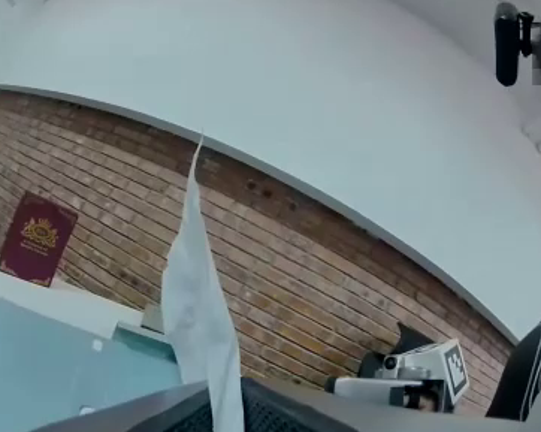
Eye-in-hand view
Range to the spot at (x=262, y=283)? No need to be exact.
85 centimeters.
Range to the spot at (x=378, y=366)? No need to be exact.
63 centimeters.
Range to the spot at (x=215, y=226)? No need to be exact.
88 centimeters.
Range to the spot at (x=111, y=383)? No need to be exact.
25 centimeters.
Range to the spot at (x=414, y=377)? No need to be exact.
20 centimeters.
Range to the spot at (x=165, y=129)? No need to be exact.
91 centimeters.
